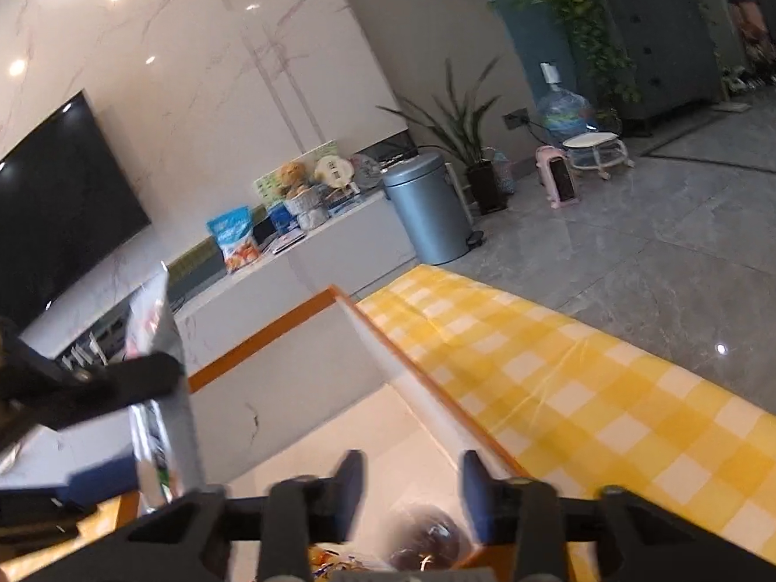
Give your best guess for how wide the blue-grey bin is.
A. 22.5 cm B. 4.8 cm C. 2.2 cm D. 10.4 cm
A. 22.5 cm
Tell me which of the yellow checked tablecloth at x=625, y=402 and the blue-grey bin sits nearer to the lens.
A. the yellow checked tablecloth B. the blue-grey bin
A. the yellow checked tablecloth
